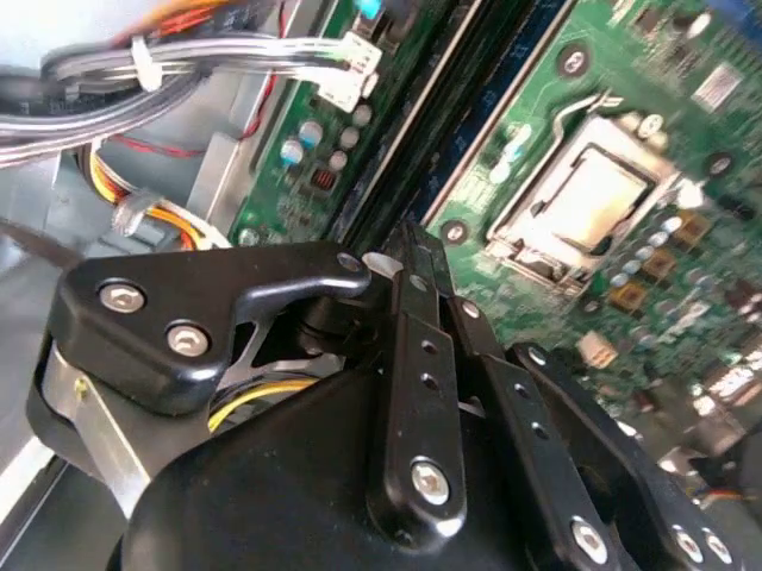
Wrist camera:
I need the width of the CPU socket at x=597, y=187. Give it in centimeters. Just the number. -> 6.7
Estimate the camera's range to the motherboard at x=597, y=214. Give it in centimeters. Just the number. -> 18.9
